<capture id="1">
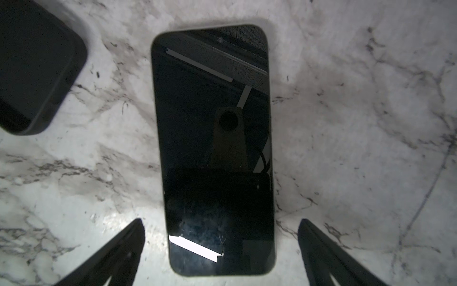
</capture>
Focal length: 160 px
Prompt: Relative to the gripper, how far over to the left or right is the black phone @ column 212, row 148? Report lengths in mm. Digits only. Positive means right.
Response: -5

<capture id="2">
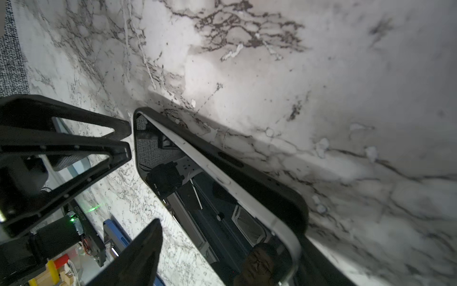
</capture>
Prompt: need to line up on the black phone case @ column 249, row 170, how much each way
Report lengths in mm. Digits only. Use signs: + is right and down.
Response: [18, -27]

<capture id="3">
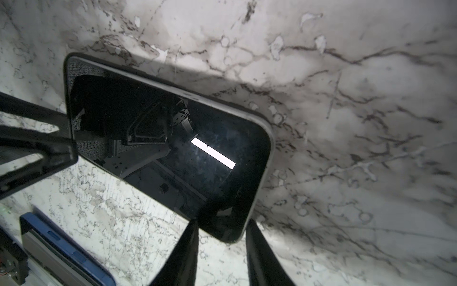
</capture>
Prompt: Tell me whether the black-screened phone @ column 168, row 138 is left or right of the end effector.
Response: left

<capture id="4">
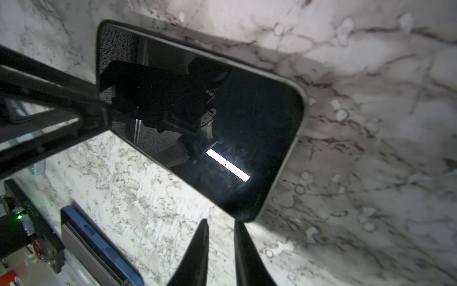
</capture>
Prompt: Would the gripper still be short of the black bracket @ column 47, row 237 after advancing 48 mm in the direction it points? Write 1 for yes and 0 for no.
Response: 1

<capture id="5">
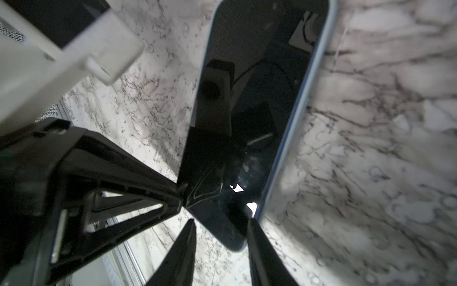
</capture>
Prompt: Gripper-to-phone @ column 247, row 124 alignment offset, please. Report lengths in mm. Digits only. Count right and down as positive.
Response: [17, -49]

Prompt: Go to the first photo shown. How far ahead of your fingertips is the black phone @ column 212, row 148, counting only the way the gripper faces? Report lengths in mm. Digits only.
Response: 23

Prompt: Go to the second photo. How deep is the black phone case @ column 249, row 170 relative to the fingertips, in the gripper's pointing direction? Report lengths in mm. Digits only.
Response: 16

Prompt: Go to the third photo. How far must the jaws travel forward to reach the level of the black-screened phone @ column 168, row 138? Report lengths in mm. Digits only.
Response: 27

